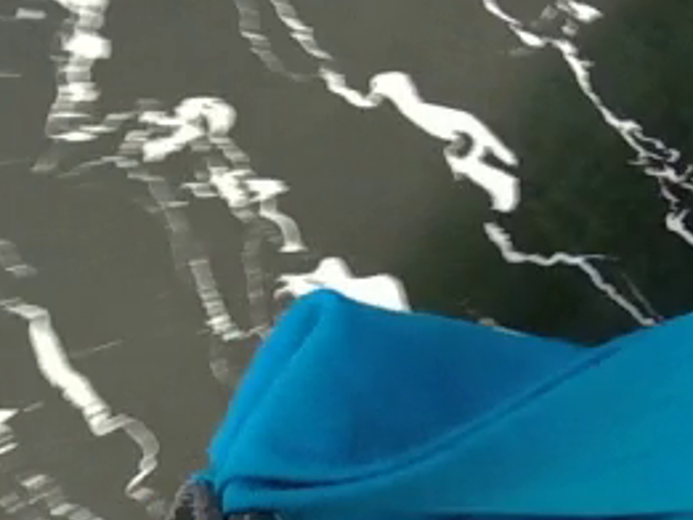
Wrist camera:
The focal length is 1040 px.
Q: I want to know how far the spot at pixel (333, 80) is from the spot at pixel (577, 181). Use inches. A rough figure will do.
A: 3 inches
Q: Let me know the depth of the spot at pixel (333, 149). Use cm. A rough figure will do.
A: 29 centimetres
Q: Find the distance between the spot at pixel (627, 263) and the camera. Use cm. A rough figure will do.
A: 25 centimetres
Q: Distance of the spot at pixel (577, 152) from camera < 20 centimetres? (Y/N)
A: N
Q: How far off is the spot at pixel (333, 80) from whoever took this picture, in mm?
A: 296 millimetres
